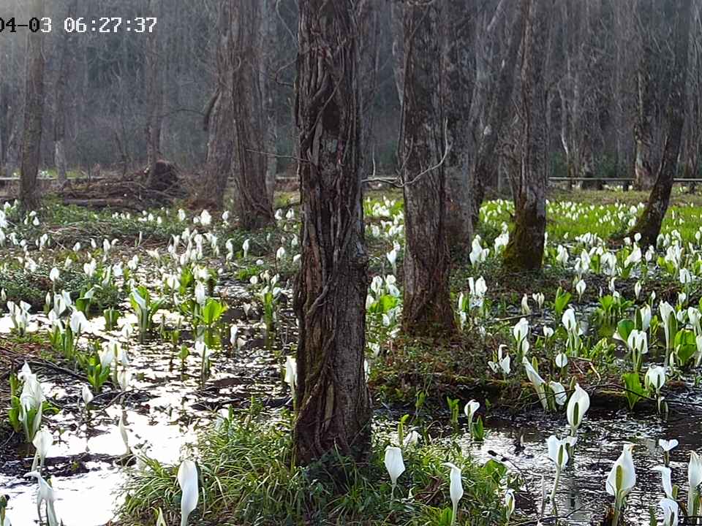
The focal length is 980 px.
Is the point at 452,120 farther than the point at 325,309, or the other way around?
the point at 452,120

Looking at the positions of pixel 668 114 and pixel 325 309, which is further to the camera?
pixel 668 114

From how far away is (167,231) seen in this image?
43.7ft

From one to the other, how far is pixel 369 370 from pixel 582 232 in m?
8.61

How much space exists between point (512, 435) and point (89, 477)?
204 cm

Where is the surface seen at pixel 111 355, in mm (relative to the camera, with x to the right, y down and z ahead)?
(-1258, 486, 5165)

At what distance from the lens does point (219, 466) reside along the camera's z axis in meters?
3.74

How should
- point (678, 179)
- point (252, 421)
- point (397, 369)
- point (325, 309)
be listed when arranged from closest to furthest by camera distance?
point (325, 309) < point (252, 421) < point (397, 369) < point (678, 179)

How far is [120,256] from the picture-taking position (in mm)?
11445

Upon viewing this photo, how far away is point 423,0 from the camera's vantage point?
610 centimetres

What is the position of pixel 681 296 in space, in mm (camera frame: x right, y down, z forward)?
(2397, 246, 6998)

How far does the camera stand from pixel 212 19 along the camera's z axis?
22.1 meters

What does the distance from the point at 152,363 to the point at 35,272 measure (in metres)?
3.08

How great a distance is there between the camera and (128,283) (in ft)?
29.4

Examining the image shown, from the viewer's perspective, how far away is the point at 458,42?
27.3ft

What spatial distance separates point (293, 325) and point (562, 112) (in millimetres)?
27097

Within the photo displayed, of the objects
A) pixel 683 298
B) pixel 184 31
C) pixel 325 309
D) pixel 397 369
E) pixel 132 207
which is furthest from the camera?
pixel 184 31

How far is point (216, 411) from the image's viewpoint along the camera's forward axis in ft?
16.9

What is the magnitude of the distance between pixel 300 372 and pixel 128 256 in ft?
27.0

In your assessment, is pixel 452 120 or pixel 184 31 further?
pixel 184 31

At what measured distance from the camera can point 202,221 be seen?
12.7 meters

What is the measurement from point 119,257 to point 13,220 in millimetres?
3864

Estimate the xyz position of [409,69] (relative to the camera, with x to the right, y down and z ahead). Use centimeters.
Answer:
(37, -122, 614)
